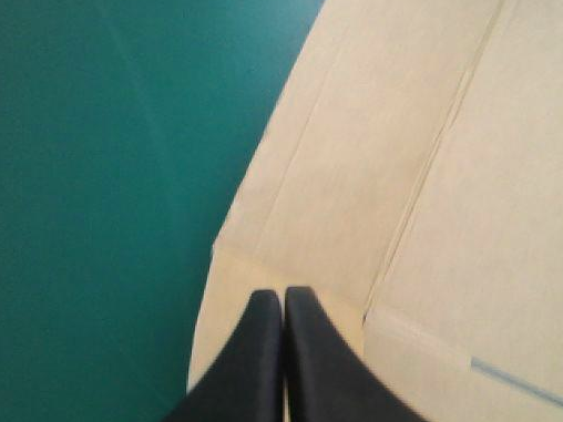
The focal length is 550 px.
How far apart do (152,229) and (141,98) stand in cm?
9.4

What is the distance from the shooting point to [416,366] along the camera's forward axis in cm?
31.7

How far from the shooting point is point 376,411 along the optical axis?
0.07m

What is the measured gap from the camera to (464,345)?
318 millimetres

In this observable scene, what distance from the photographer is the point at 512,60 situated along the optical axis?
1.160 feet

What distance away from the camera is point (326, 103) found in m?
0.35

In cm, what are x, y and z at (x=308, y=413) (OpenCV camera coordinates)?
(0.4, 2.7, 7.4)

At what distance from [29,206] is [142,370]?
13.8 cm

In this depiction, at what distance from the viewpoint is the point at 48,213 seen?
0.37 m

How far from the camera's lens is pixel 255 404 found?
2.98 inches

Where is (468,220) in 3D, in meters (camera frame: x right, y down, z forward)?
(0.113, 0.006, 0.336)

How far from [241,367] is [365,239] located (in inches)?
10.21

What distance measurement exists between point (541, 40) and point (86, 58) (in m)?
0.31

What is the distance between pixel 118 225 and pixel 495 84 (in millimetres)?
262

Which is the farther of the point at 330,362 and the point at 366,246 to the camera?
the point at 366,246

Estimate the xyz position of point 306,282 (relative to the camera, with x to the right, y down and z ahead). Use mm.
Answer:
(15, 43, 333)

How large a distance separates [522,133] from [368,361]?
169mm

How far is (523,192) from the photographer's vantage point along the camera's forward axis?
0.33 m

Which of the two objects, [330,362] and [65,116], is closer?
[330,362]

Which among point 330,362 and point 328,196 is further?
point 328,196

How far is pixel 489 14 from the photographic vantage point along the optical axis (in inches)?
14.23
